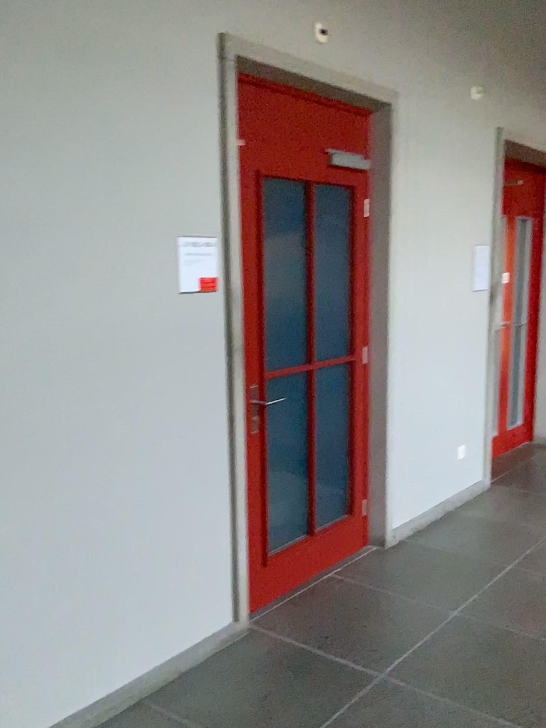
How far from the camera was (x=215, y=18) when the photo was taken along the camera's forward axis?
2.93 metres

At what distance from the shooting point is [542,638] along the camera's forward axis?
3224 millimetres

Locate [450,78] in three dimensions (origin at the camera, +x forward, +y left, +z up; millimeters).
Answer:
(4687, -1100, 1765)

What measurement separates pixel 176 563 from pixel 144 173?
1510 mm

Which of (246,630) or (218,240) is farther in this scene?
(246,630)

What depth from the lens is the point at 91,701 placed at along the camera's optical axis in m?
2.63

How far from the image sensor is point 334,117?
12.3 ft

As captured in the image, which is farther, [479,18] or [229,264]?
[479,18]

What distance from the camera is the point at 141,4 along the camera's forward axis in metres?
2.63

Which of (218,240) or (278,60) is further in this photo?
(278,60)

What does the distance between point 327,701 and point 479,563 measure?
1.58m

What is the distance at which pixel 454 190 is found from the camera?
15.9 ft

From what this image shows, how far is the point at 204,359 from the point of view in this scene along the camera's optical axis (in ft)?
9.95

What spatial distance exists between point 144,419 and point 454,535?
245 centimetres

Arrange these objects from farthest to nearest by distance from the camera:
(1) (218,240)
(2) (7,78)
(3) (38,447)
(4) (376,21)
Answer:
(4) (376,21) > (1) (218,240) > (3) (38,447) > (2) (7,78)

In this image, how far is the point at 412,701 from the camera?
2757 mm

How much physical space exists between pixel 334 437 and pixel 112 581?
75.4 inches

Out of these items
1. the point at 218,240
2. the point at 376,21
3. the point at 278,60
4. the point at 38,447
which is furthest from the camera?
the point at 376,21

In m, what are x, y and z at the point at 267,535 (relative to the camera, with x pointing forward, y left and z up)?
(4.28, 0.03, -0.99)

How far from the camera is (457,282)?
4.99m

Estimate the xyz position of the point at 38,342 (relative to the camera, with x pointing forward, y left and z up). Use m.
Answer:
(2.38, 0.75, 0.07)

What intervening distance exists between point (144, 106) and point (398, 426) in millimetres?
2484

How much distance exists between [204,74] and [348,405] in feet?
6.56
